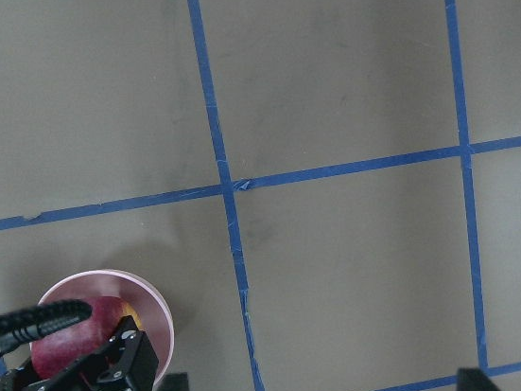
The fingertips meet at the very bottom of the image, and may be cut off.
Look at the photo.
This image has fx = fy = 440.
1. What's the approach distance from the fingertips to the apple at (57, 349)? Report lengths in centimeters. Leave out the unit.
16.1
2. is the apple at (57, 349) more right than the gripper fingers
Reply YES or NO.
NO
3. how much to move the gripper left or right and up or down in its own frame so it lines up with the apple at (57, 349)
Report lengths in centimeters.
left: 18.6 / down: 5.5
